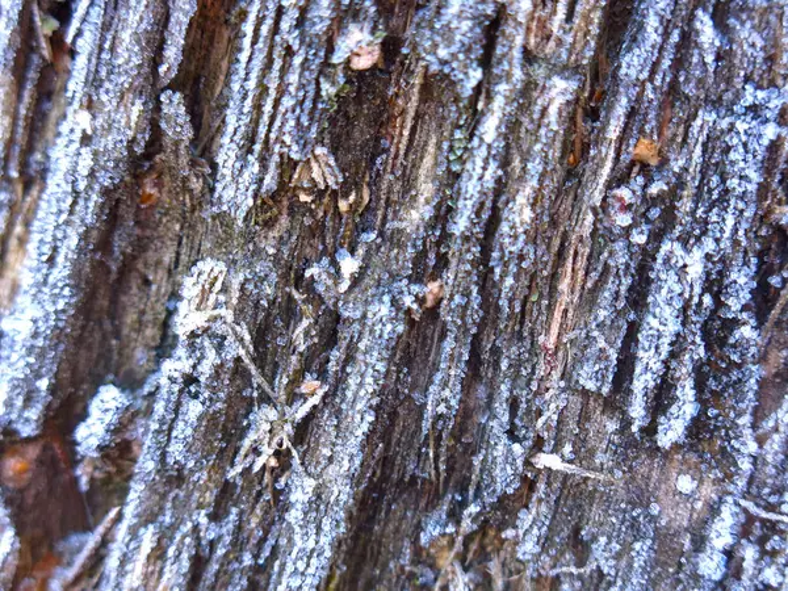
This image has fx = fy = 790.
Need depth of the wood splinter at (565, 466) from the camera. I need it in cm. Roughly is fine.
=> 11 cm.
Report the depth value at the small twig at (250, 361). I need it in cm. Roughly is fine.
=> 11 cm.
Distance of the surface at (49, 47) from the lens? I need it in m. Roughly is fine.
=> 0.10 m.
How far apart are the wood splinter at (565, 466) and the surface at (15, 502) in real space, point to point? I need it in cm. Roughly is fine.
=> 8 cm.
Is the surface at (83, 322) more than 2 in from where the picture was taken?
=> Yes.
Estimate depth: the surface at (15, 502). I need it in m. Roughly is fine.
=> 0.11 m.
